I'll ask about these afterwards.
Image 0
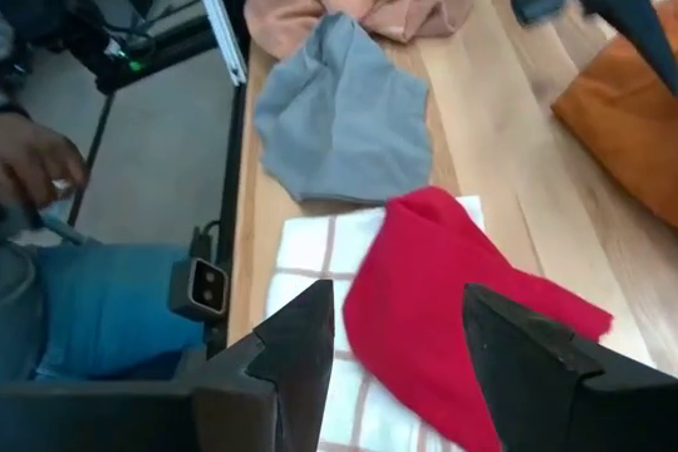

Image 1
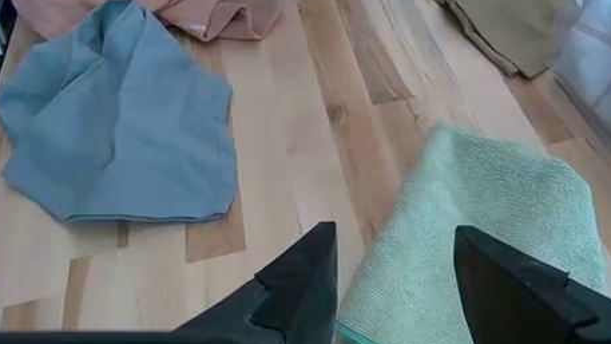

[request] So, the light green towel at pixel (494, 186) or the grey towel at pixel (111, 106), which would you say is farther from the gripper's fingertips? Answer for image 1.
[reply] the grey towel
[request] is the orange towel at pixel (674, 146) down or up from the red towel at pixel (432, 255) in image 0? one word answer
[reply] up
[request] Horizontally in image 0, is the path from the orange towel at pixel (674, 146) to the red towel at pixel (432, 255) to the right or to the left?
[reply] left
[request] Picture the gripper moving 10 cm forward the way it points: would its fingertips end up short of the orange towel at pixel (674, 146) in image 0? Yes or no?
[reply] yes
